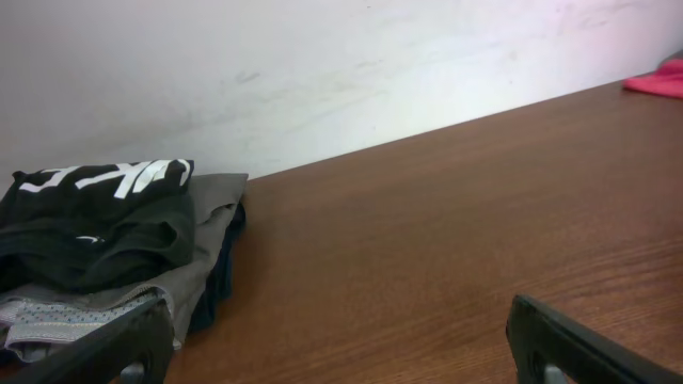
Operator: Question for the scene: gripper goes 9.1 centimetres ahead in its facing direction — is the dark cloth @ (219,282) still beyond it?
[A] No
[B] Yes
Robot: [B] Yes
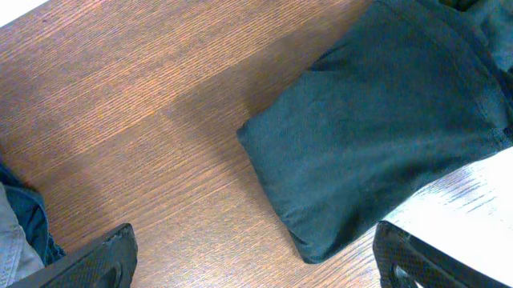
Operator: Question for the scene: gripper goes 6 centimetres ahead in its facing direction — is the dark cloth @ (26,199) still beyond it?
[A] No
[B] Yes
Robot: [B] Yes
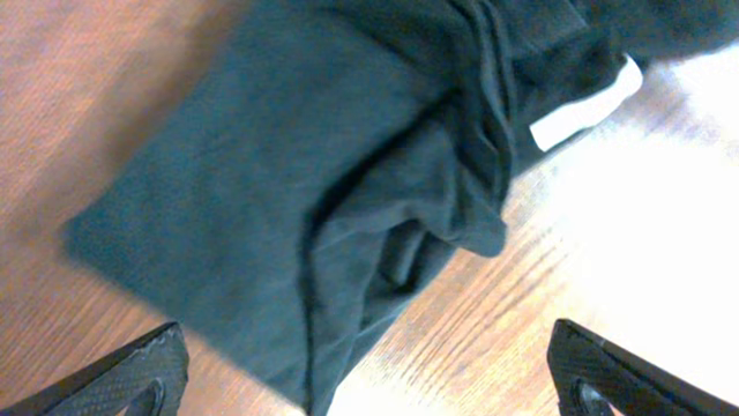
Operator: Question for the scene: gripper goes 5 centimetres ahead in its facing direction — is the dark cloth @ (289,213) still beyond it?
[A] Yes
[B] No
Robot: [A] Yes
